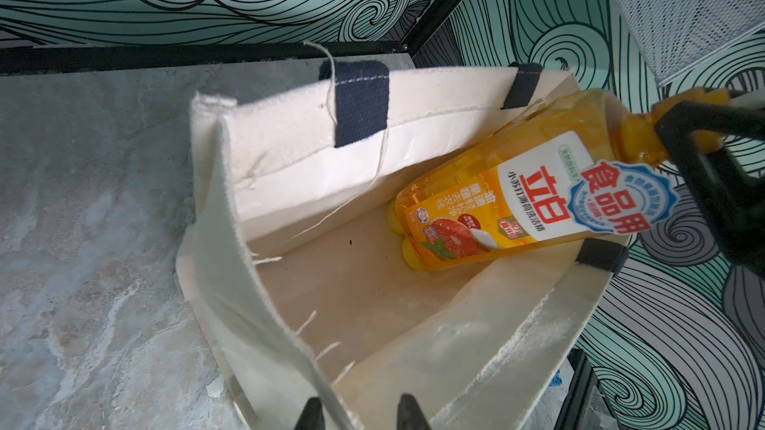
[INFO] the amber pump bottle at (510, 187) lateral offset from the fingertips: 0.116 m right
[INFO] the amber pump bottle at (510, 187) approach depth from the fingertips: 0.152 m
